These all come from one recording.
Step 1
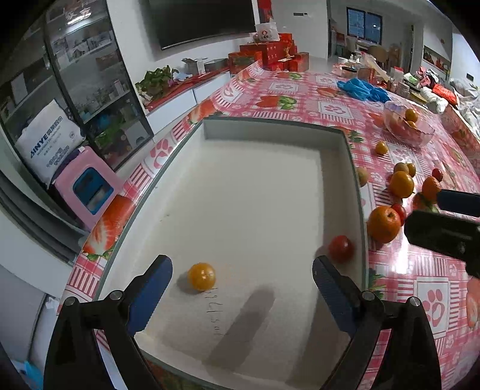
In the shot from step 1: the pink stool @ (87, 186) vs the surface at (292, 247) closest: the surface at (292, 247)
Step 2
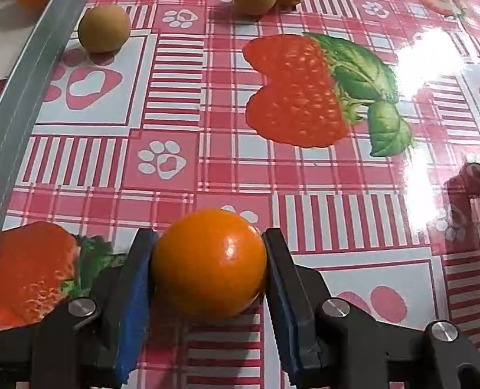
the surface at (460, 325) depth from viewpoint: 12.6 centimeters
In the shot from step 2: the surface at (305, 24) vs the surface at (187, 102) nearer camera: the surface at (187, 102)
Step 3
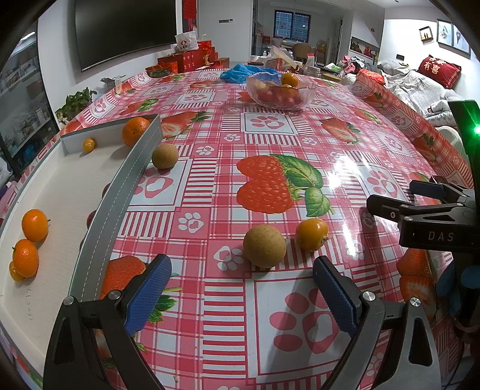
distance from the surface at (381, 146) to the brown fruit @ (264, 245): 28.7 centimeters
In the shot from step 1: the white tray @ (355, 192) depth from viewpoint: 15.7 centimeters
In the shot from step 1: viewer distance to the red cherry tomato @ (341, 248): 13.6 centimeters
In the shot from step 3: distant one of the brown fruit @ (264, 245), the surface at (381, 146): the surface at (381, 146)
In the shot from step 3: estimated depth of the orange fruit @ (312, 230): 11.3 centimeters
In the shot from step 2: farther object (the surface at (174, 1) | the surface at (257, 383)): the surface at (174, 1)
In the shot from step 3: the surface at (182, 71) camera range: 167.2 centimeters
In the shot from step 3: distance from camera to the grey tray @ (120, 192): 13.0 centimeters
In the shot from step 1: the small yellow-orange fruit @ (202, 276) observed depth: 13.3 centimeters
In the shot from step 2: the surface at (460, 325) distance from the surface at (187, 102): 15.8 centimeters
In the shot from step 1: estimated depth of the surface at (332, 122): 28.8 centimeters
